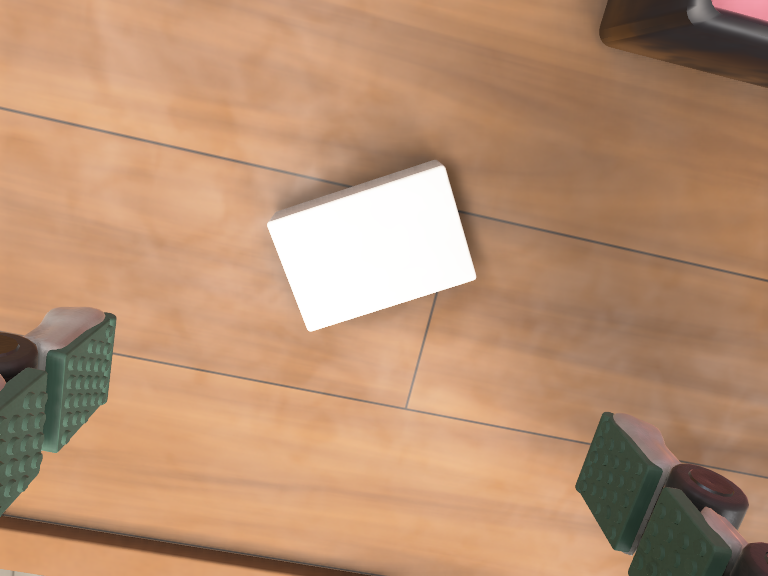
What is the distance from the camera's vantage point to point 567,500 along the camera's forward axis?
0.38m

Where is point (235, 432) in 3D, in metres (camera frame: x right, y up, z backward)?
(-0.087, -0.085, -0.359)

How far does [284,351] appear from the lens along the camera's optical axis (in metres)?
0.34

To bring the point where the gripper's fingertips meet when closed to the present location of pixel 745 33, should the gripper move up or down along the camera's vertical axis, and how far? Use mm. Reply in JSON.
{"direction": "up", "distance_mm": 119}

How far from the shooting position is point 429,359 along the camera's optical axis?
34.9 cm

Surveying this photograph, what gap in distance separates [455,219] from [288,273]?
8.6 centimetres

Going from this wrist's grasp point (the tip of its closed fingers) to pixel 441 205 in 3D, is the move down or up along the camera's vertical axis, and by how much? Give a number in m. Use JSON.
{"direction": "up", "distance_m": 0.068}

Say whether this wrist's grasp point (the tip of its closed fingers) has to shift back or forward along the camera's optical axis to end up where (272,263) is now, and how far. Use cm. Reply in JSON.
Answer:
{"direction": "forward", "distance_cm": 18.2}

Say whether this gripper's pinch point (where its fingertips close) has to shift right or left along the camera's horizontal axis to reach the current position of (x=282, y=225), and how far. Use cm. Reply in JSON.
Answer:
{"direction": "left", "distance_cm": 4.3}

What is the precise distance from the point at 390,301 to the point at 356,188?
5.9 centimetres

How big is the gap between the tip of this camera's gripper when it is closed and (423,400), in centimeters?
21.5

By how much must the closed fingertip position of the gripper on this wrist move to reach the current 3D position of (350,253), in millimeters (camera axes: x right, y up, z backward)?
(-11, 45, -151)

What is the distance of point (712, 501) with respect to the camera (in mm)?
118

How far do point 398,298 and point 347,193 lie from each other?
0.190 ft

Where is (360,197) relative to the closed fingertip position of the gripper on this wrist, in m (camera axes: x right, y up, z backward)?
(-0.005, 0.071, -0.143)

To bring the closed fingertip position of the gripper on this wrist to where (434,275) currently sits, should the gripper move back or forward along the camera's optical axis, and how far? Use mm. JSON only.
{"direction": "forward", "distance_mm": 156}

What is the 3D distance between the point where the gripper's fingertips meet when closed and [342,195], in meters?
0.17

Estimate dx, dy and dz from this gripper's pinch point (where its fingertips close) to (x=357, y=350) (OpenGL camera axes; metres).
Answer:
(-0.009, -0.007, -0.199)

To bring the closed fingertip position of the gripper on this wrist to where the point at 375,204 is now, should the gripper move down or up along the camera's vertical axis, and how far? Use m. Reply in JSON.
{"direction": "up", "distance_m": 0.068}

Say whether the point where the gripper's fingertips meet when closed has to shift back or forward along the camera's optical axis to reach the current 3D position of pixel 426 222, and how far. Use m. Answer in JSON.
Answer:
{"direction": "forward", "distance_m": 0.148}
